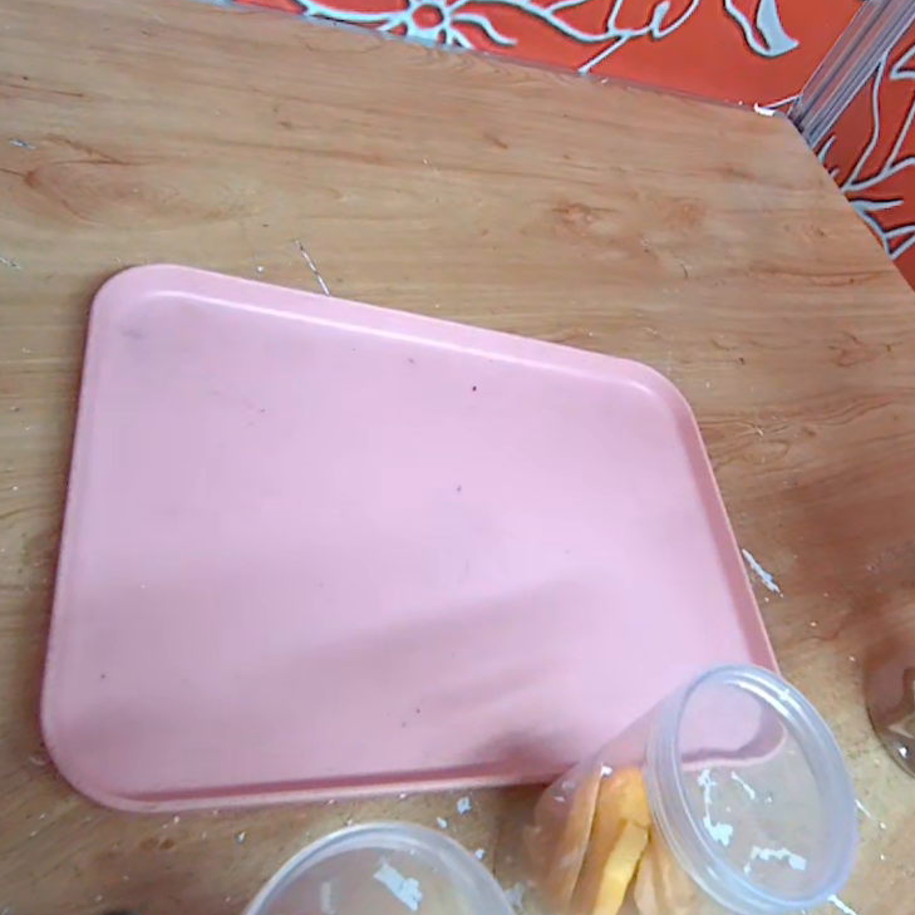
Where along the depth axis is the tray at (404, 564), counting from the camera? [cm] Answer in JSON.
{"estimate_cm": 35.8}
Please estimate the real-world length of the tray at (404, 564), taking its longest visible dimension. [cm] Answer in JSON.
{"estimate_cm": 31.4}
